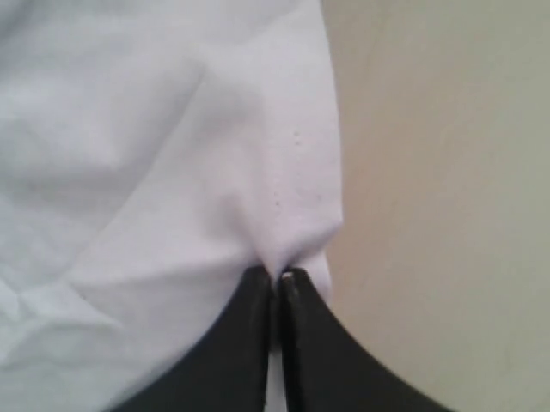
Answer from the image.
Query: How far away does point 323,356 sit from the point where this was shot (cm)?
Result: Estimated at 7.4 cm.
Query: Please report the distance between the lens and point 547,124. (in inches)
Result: I'd estimate 6.0 in.
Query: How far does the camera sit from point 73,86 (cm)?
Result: Around 13.7 cm.
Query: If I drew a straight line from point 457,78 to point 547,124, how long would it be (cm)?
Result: They're about 3.7 cm apart.
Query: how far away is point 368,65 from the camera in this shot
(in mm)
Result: I'd estimate 148 mm.
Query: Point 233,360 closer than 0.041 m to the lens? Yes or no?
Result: No.
